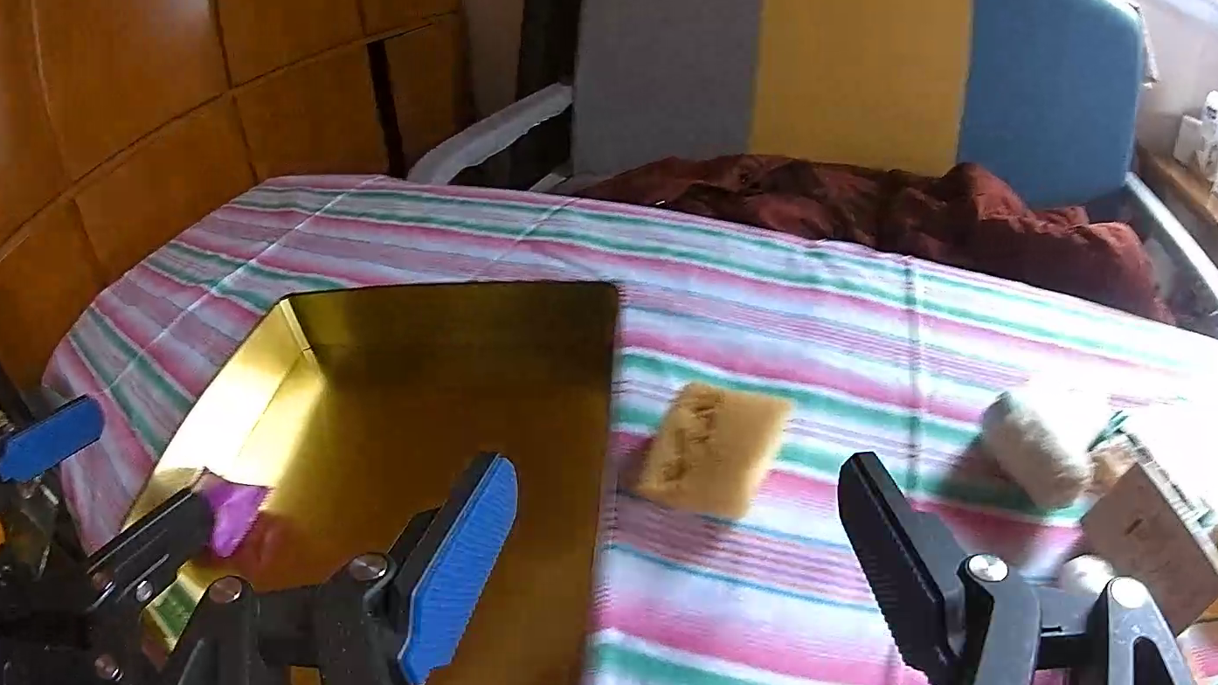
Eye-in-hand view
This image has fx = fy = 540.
Prompt: Would the pale roll be right of centre in a horizontally flipped copy of this image?
a) yes
b) no
Response: b) no

Prompt: Should the operator aim the camera further right or left to push the pale roll out of the frame sooner?
a) left
b) right
Response: a) left

